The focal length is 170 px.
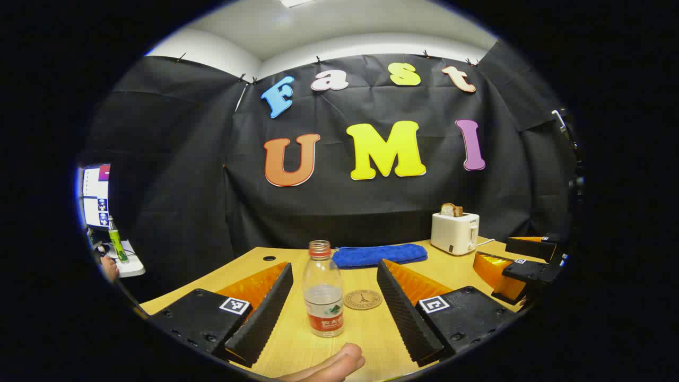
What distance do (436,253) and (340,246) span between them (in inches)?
15.87

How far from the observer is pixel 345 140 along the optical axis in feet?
2.359

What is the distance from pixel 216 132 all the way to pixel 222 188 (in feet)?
1.183

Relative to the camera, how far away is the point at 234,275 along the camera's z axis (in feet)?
1.330

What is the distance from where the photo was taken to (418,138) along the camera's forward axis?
2.202 feet

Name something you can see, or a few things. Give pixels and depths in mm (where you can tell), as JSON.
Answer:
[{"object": "wooden table", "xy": [366, 329]}, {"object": "water bottle", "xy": [322, 289]}, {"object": "round brown coaster", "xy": [363, 299], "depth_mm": 305}]

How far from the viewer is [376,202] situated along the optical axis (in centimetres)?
68.3

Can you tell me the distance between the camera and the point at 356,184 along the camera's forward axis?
2.292 ft

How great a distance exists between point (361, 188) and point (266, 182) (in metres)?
0.450

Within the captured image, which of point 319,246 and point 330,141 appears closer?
point 319,246

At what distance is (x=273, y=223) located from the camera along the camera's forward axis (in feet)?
2.470

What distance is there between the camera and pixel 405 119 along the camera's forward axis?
0.681 metres

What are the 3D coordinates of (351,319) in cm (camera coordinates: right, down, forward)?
(2.5, 26.7, 23.9)

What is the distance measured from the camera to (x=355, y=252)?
560mm

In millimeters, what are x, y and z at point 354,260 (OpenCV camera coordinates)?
(52, 241, 505)

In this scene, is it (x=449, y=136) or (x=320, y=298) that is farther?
(x=449, y=136)

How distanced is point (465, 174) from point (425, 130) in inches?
11.88

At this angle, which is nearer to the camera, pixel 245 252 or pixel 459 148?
pixel 459 148
